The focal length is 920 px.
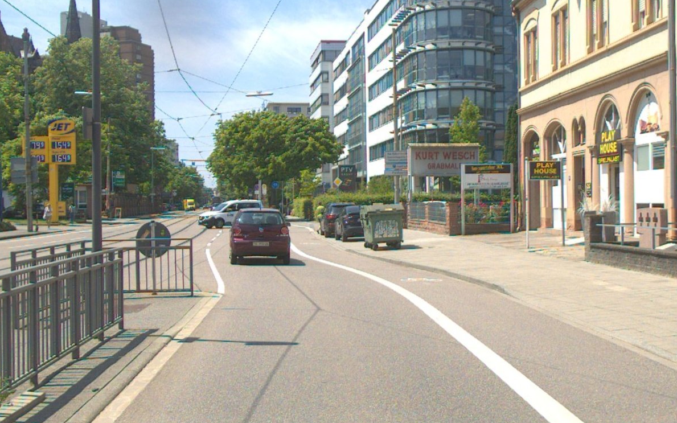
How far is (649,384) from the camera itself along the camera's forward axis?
788cm

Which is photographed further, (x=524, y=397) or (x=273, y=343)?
(x=273, y=343)

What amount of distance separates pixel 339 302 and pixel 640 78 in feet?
49.6

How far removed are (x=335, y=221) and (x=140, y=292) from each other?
1210 inches

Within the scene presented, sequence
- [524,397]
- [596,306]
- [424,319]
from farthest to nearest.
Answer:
[596,306]
[424,319]
[524,397]

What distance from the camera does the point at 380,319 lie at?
40.1 ft

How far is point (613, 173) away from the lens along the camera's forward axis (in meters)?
29.2

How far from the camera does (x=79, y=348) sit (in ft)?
29.9

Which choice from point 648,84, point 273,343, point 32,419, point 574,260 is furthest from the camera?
point 648,84

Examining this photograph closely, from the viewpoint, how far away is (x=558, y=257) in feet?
73.8

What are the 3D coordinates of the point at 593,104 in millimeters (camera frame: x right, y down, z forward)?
(8328, -3346, 30062)

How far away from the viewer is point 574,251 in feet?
80.1

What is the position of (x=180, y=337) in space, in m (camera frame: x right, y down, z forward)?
(-1.80, 1.36, 10.47)

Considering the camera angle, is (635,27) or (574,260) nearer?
(574,260)

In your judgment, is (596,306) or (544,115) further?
(544,115)

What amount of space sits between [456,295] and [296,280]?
4.19m

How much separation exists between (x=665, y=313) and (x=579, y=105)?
65.6ft

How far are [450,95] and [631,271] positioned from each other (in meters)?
57.5

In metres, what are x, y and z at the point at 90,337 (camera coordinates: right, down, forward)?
(-2.56, 1.24, 9.47)

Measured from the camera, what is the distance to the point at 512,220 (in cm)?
3917

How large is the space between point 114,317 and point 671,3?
59.6 feet

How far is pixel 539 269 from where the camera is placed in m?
19.7

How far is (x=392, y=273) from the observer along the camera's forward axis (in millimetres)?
20799
